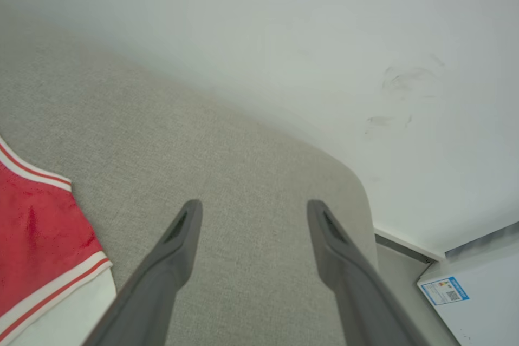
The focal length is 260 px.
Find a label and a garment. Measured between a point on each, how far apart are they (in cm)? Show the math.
Label: pixel (445, 293), depth ≈ 78.4 cm
Garment: pixel (5, 252), depth ≈ 19.8 cm
Difference in the image plane ≈ 82.4 cm
Depth difference = 78.4 - 19.8 = 58.6 cm
Total distance = √(difference in the image plane² + depth difference²) = √(82.4² + 58.6²) = 101.1 cm
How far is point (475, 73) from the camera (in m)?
0.450
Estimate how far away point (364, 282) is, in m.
0.072
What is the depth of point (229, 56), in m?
0.522
